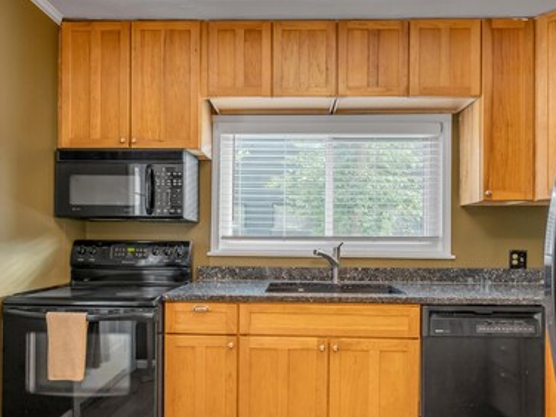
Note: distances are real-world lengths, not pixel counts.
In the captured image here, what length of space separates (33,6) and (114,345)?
183cm

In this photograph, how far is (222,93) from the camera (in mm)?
2724

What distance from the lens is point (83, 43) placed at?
280 centimetres

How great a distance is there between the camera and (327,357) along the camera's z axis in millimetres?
2284

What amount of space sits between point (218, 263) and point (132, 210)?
0.65 m

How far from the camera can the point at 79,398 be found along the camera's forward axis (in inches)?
86.7

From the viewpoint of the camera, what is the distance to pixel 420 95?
266 centimetres

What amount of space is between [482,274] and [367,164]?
100cm

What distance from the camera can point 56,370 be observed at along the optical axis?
7.11 ft

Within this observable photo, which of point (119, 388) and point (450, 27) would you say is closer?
point (119, 388)

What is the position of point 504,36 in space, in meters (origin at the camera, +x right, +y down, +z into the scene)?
(1.27, -0.96, 2.65)

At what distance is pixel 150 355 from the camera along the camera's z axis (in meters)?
2.24

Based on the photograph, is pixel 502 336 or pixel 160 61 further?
pixel 160 61

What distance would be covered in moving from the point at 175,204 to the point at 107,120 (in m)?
0.62

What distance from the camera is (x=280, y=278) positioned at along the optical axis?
9.68 feet

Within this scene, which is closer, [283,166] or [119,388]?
[119,388]

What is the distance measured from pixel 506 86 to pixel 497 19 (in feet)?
1.23

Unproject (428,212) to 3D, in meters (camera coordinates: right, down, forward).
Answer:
(0.97, 0.03, 2.99)

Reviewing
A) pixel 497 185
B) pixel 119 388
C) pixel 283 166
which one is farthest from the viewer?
pixel 283 166

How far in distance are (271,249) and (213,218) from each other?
424mm

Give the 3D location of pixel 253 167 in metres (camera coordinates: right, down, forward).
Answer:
(-0.16, -0.26, 3.08)

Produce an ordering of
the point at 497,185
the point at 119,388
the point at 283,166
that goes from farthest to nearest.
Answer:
the point at 283,166 → the point at 497,185 → the point at 119,388

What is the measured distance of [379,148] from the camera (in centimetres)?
304
